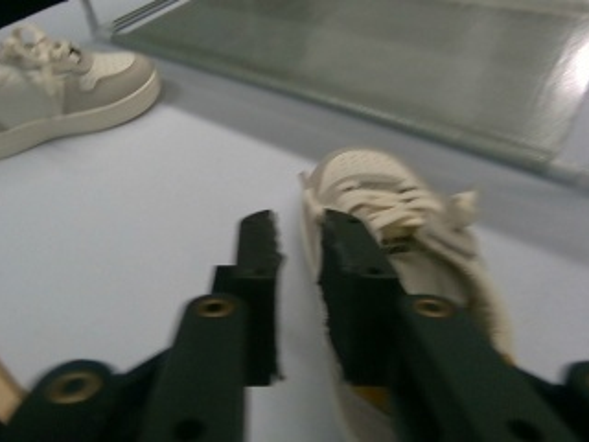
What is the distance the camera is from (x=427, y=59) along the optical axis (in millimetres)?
355

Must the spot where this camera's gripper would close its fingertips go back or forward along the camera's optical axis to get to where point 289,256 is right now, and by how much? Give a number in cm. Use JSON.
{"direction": "forward", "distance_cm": 11.1}

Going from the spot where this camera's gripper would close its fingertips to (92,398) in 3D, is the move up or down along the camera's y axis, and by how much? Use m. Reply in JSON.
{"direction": "down", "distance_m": 0.018}

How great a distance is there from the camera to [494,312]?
11.7 cm

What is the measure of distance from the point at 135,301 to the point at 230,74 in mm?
229

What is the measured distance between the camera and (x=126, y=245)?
233 millimetres

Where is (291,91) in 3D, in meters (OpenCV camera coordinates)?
(-0.003, -0.106, 0.329)

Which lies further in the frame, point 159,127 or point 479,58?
point 479,58

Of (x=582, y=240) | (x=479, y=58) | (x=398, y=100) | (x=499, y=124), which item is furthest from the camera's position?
(x=479, y=58)

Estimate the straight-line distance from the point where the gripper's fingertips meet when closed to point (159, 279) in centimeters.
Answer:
13.1

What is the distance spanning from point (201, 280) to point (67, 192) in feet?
0.427

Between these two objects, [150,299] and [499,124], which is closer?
[150,299]

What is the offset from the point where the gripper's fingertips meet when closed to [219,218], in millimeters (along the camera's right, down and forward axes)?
(-47, -8, 132)

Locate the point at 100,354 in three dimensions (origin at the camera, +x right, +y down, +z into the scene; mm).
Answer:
(-95, 65, 188)

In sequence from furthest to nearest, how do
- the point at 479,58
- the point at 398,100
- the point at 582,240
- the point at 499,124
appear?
the point at 479,58, the point at 398,100, the point at 499,124, the point at 582,240

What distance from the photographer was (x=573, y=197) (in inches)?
9.58

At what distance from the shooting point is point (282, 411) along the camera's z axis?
170 mm

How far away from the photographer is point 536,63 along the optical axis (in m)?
0.341

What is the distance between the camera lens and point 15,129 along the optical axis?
28.3 cm

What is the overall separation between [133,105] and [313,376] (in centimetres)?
25.1

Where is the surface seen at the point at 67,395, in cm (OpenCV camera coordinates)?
(-3.2, 2.5, 5.4)

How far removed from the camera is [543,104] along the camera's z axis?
303 millimetres

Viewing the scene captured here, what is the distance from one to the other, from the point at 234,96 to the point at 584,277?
0.267 meters

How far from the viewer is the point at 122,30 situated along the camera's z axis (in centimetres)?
43.9

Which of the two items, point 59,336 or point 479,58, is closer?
point 59,336

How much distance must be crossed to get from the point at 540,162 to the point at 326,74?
179 mm

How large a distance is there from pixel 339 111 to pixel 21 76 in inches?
9.11
